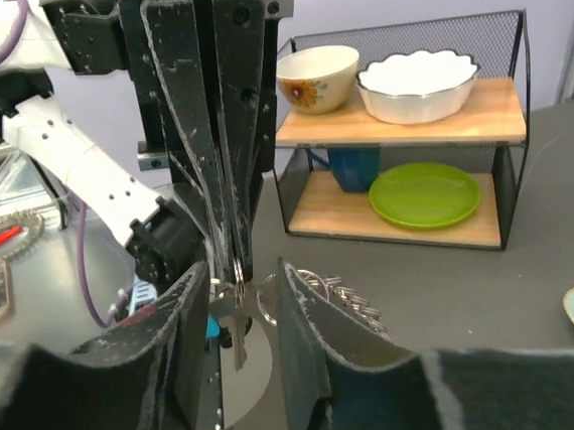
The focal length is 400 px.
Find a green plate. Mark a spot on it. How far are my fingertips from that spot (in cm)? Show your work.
Where the fingertips would meet: at (242, 270), depth ≈ 14.9 cm
Green plate: at (415, 195), depth ≈ 58.7 cm
Forward = object depth - fingertip depth = 58.7 - 14.9 = 43.8 cm
Right of the fingertips ≈ 24.6 cm
Down from the fingertips ≈ -5.1 cm
Straight-line distance = √(forward² + right² + down²) = √(43.8² + 24.6² + (-5.1)²) = 50.5 cm
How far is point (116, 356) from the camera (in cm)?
6.6
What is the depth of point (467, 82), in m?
0.43
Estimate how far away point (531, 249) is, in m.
0.50
